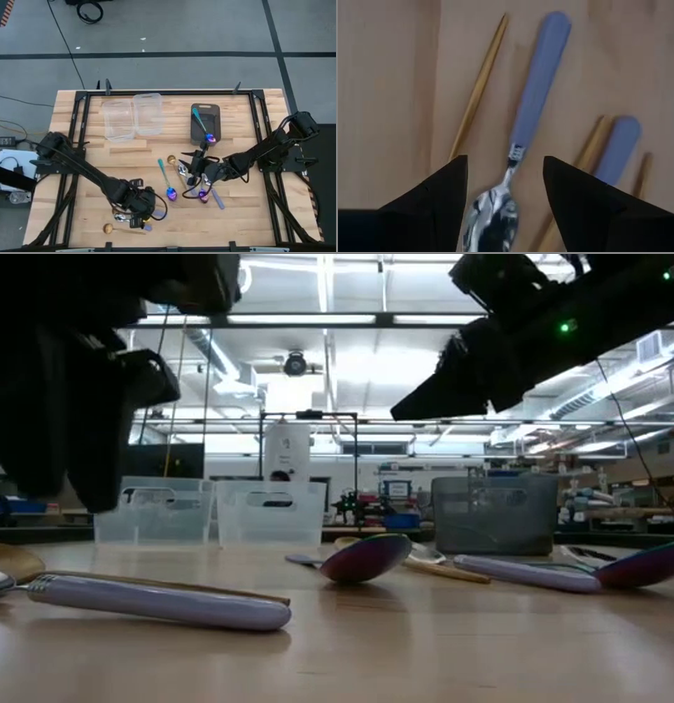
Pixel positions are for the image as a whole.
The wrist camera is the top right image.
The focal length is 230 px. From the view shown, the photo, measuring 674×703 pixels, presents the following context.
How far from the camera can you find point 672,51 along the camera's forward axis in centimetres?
15.7

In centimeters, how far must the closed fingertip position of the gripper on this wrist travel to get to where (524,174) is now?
4.1

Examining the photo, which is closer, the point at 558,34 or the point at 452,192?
the point at 452,192

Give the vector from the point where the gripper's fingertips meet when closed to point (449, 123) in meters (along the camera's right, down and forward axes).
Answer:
(-0.036, -0.022, 0.027)

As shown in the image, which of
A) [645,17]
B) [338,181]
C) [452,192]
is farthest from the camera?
[645,17]

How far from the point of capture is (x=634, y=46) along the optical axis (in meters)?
0.152

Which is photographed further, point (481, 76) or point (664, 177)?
point (664, 177)

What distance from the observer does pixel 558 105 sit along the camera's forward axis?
0.148m

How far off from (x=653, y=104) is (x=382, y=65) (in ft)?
0.575

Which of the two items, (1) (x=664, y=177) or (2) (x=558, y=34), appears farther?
(1) (x=664, y=177)

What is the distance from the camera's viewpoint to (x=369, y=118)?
0.128 meters

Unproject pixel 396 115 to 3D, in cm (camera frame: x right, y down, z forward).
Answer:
(-6.6, -0.6, 13.1)

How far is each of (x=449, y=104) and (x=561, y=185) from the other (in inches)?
3.22

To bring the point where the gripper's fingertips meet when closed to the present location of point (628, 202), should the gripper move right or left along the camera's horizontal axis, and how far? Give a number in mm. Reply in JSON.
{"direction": "right", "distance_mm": 33}

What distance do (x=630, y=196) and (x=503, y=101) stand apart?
89 millimetres

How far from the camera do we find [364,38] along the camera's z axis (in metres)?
0.123

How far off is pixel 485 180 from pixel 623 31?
12.9cm

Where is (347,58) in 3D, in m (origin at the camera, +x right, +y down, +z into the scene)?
(-0.091, -0.039, 0.123)

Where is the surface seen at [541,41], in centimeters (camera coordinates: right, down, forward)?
(2.1, -5.1, 13.9)

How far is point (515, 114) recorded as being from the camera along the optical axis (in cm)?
14.3

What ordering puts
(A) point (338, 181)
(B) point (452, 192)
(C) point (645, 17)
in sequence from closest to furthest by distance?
(B) point (452, 192), (A) point (338, 181), (C) point (645, 17)

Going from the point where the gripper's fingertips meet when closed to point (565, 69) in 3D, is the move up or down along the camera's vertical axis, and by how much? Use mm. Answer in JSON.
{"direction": "up", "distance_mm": 56}

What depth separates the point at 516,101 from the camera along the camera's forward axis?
0.143 meters

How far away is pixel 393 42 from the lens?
126 millimetres

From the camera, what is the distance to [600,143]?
0.155 metres

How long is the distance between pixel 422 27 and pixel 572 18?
9.1cm

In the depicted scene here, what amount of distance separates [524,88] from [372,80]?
0.091m
